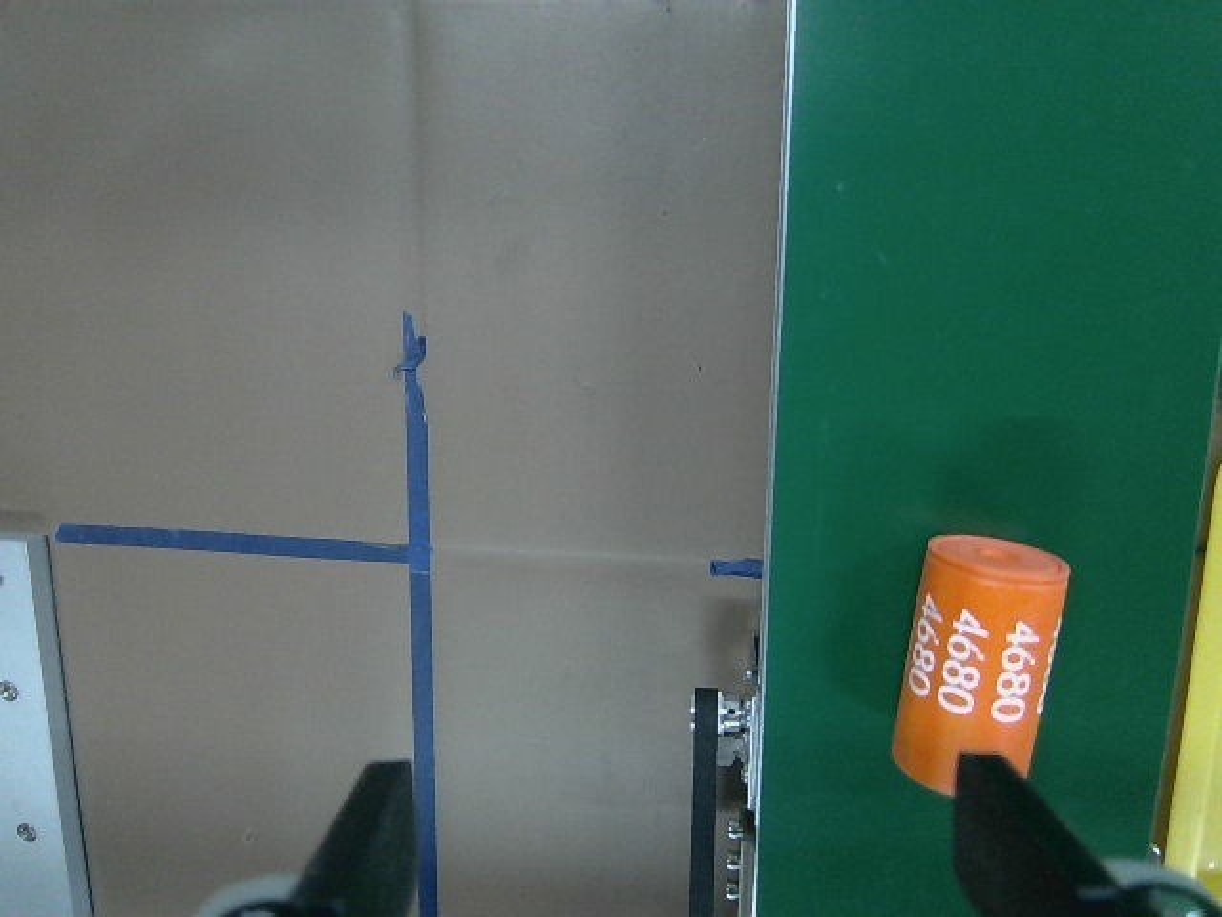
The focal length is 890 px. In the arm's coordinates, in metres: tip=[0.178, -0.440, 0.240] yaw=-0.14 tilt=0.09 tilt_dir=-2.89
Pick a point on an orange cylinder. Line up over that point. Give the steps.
Orange cylinder: pixel (990, 600)
Going straight down, the gripper lands at: (688, 507)
Error right in the image ≈ 0.096 m
Error up in the image ≈ -0.009 m
Image right, in the arm's axes = (cos(yaw), sin(yaw)) = (cos(-0.14), sin(-0.14)) = (0.990, -0.140)
Image up, in the arm's axes = (-sin(yaw), cos(yaw)) = (0.140, 0.990)
Move = error right × image right + error up × image up = 0.096 × (0.990, -0.140) + (-0.009) × (0.140, 0.990) = (0.094, -0.022) m
Target = tip + move = (0.178, -0.440) + (0.094, -0.022) = (0.272, -0.462) m
Distance to move = √(0.094² + (-0.022)²) = 0.097 m
Lined up already (within 0.02 m)? 0.097 ≥ 0.02, so no
